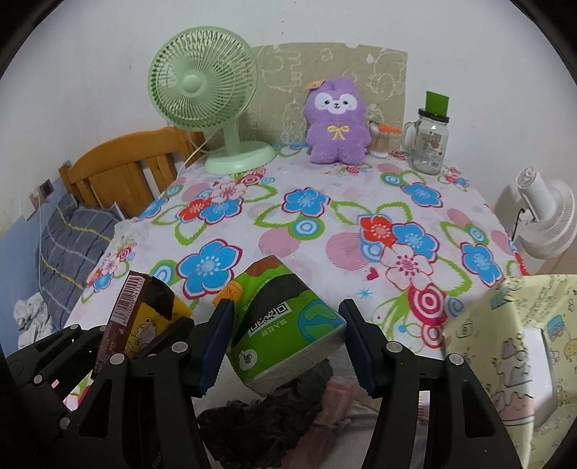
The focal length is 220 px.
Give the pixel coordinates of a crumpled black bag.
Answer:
(260,426)

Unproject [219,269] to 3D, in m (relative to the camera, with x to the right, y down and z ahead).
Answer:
(-0.081, 0.027, 0.258)

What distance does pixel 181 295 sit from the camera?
0.234 meters

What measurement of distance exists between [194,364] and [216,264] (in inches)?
8.05

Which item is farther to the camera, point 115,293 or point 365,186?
point 365,186

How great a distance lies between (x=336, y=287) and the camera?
22.7 cm

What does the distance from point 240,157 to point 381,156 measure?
1.076 feet

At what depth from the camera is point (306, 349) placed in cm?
8.6

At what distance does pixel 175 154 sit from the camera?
0.613 meters

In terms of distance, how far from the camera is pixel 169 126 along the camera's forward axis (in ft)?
1.724

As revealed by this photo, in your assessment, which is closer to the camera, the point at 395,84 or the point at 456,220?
the point at 456,220

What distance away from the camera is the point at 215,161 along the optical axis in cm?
46.8

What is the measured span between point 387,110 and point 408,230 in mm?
376

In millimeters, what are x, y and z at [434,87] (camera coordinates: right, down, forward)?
(376, -408, 358)

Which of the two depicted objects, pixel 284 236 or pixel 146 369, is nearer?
pixel 146 369

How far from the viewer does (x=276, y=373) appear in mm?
86

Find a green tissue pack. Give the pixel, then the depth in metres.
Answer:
(285, 324), 0.095 metres

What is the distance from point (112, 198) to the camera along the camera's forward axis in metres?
0.740

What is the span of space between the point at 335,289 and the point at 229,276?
119 millimetres
